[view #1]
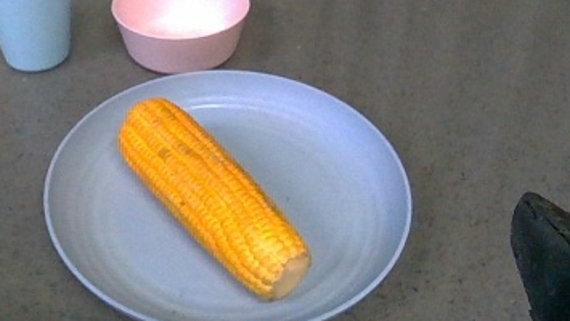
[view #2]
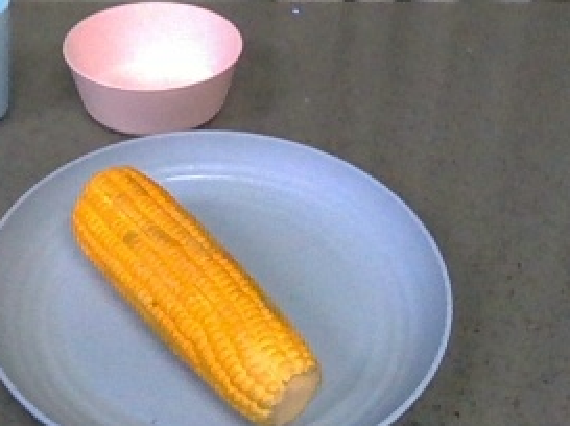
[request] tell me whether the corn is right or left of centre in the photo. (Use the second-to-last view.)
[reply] left
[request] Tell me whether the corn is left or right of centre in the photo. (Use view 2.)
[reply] left
